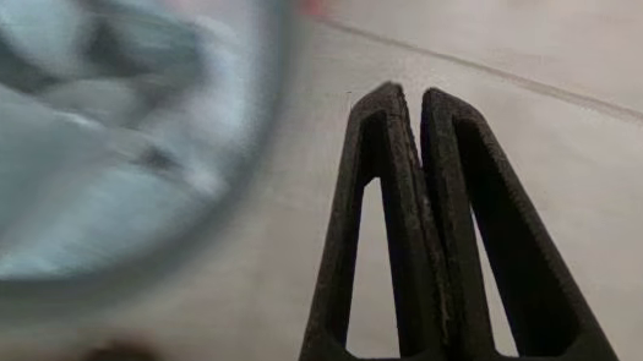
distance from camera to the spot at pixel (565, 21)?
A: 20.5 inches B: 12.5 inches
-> A
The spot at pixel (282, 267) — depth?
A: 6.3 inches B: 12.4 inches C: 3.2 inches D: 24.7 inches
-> D
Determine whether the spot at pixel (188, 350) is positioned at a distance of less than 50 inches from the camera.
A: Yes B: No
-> A
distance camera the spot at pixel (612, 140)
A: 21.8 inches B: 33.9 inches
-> A
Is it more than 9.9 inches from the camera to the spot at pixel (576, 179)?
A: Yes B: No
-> A
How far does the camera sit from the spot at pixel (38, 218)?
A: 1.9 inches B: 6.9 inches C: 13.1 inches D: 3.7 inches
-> C
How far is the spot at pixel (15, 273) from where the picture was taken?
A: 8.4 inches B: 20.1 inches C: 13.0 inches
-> C
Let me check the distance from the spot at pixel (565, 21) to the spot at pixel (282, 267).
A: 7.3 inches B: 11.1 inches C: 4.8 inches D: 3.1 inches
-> B
